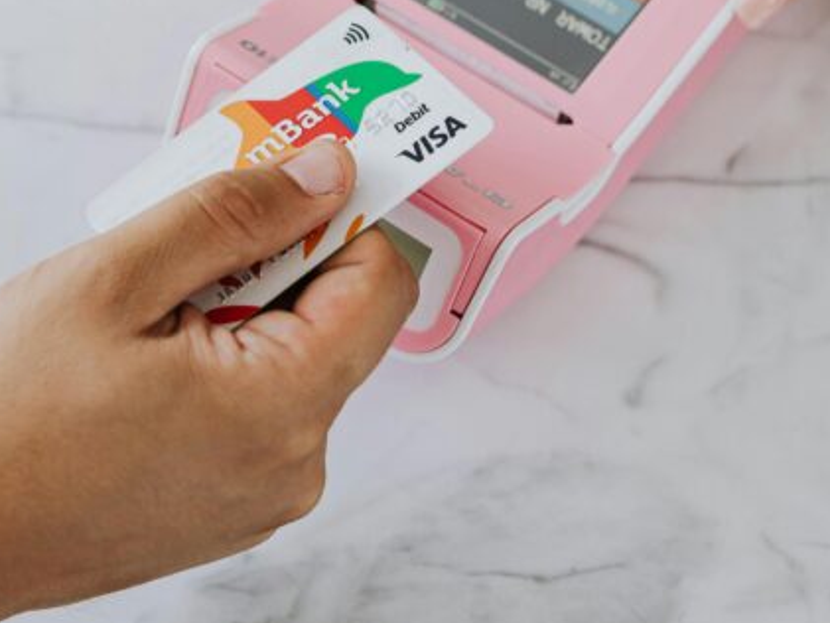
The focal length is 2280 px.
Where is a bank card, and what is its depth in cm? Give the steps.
Location: (290, 119)
Endpoints: (97, 227), (444, 77)
Apparent span = √((444 - 97)² + (227 - 77)²) = 378 px
Real span ≈ 9.3 cm
Distance = focal length × real span / apparent span = 2280 × 9.3 / 378 = 56.1 cm
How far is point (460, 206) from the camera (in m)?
0.568
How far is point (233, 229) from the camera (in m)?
0.537
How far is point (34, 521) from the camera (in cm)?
53.1
